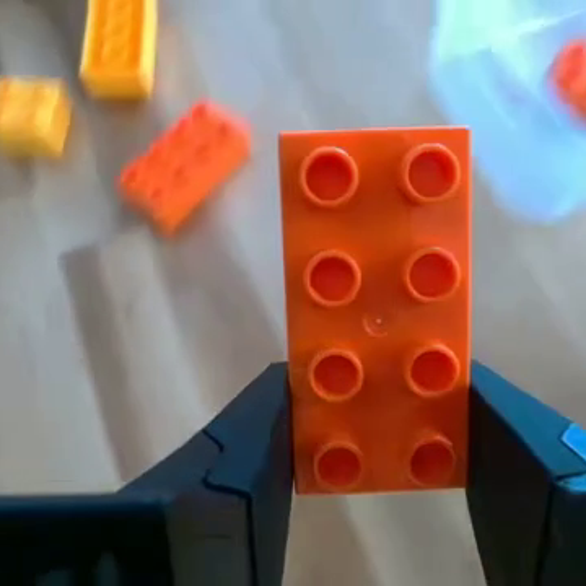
How much does the red-orange block near [376, 184] measure along its longest side (inches)? Roughly is fine.
2in.
How far into the scene is the red-orange block near [376, 184], counting from the camera (inches)? Roughly is fine.
3in.
How far should the jaws open to grab the red-orange block near [376, 184] (inches)? Roughly is fine.
1in.
